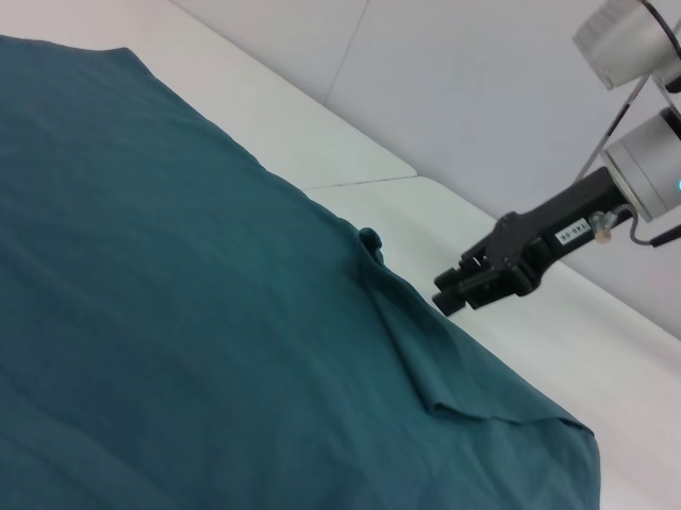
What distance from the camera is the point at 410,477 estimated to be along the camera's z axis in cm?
36.9

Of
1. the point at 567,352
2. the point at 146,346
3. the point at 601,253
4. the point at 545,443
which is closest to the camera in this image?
the point at 146,346

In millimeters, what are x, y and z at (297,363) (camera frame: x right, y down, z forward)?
(-23, 67, 414)

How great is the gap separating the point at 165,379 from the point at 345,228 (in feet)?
0.95

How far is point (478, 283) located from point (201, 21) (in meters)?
0.78

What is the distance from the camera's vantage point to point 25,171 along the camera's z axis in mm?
473

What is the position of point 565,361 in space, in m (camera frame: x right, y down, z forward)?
(0.209, 0.093, 0.589)

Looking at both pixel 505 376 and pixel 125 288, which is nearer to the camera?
pixel 125 288

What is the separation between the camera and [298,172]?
707mm

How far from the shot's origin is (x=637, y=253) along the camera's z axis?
2.573ft

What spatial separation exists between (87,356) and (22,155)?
221 millimetres

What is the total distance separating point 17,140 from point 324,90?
557 mm

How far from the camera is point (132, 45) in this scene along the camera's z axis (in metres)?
0.83

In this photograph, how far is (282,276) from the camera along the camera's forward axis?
49.9cm

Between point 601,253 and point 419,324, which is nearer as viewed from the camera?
point 419,324

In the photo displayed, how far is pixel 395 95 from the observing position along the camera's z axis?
0.92 m

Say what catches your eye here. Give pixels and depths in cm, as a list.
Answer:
- grey back wall (479, 96): 85.3 cm
- pucker (369, 237): 59.7 cm

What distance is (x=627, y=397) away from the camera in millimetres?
580
